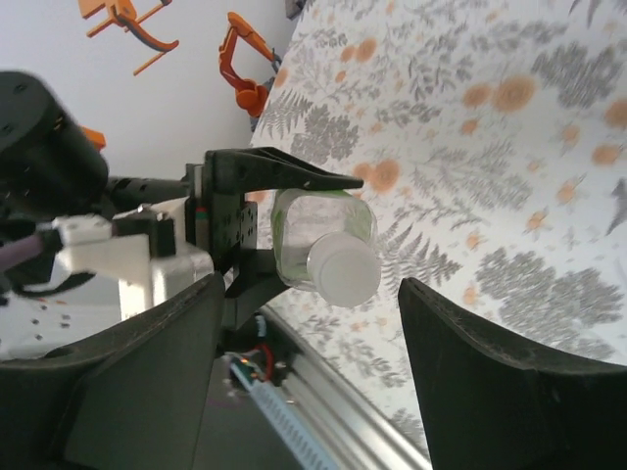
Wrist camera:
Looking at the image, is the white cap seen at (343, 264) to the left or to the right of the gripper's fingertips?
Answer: right
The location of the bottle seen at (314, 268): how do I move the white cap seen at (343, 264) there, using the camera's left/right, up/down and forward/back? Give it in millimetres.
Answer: 13 left, then 2 down, then 4 forward
